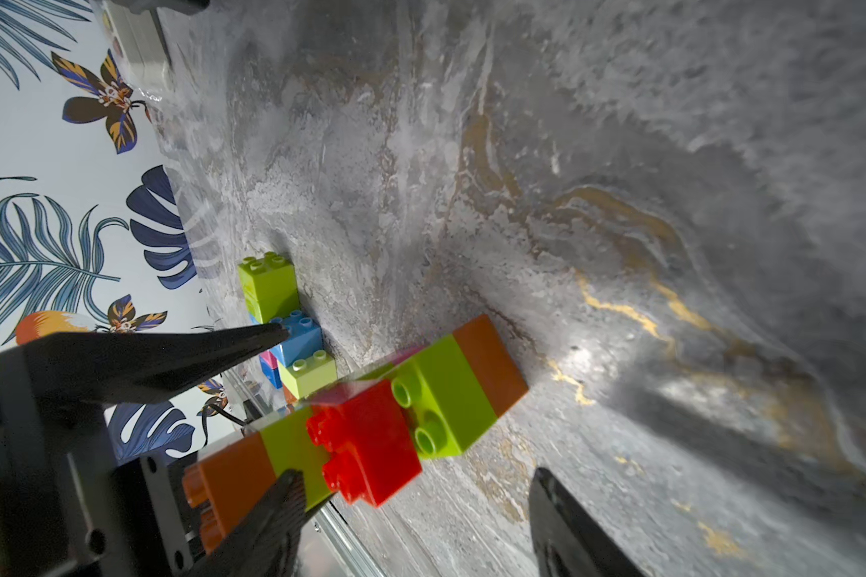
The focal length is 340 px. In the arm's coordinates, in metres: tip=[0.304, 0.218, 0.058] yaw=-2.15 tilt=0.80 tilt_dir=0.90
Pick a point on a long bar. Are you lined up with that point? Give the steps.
Long bar: pixel (441, 398)
Spot straight below the gripper: (453, 459)
Gap right in the image ≈ -0.008 m
Gap up in the image ≈ 0.015 m
Image right, in the arm's axes = (cos(yaw), sin(yaw)) = (cos(-2.15), sin(-2.15)) = (-0.547, -0.837)
Image up, in the arm's axes = (-sin(yaw), cos(yaw)) = (0.837, -0.547)
Move = gap right × image right + gap up × image up = -0.008 × (-0.547, -0.837) + 0.015 × (0.837, -0.547) = (0.017, -0.002) m
New position = tip + move = (0.304, 0.218) + (0.017, -0.002) = (0.321, 0.216) m
Length of the move = √(0.017² + (-0.002)²) = 0.017 m
Lined up (within 0.02 m)? 0.017 < 0.02, so yes
